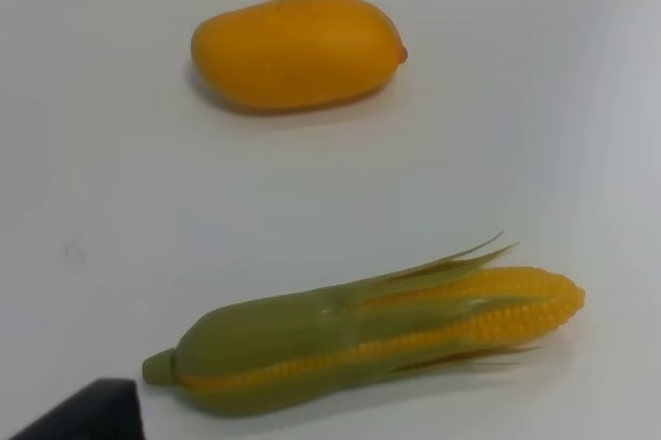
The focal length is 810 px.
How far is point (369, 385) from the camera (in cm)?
38.7
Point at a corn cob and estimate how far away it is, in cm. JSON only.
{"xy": [366, 333], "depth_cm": 36.4}
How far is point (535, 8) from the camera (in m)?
0.54
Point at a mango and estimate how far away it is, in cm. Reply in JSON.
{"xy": [298, 49], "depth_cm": 44.6}
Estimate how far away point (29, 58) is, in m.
0.52
